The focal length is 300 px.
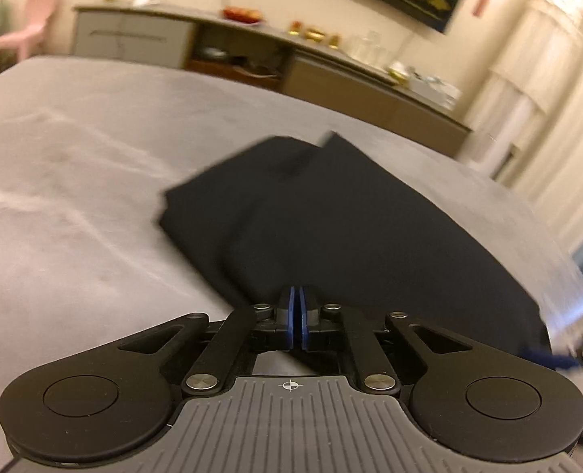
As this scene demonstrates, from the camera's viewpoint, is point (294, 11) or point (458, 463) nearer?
point (458, 463)

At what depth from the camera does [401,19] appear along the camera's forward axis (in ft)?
4.509

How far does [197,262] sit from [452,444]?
6.54 inches

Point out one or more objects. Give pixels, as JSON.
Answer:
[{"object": "curtain", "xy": [549, 93]}]

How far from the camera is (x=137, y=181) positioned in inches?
8.49

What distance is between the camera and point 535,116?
138.3 centimetres

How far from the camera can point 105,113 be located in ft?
0.877

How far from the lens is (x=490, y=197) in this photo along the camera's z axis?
0.517 meters

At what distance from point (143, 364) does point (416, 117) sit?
1733 millimetres

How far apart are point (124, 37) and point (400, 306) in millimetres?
1565

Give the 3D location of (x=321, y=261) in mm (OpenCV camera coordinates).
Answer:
(17, 14, 172)

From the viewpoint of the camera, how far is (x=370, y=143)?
0.437 metres

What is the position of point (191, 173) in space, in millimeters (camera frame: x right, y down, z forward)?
(-86, -54, 248)

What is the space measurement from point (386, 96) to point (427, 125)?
0.322 metres

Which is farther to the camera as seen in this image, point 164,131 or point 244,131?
point 244,131

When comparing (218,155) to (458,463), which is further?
(218,155)

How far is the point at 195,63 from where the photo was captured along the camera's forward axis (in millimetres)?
1229

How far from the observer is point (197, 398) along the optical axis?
0.173 feet
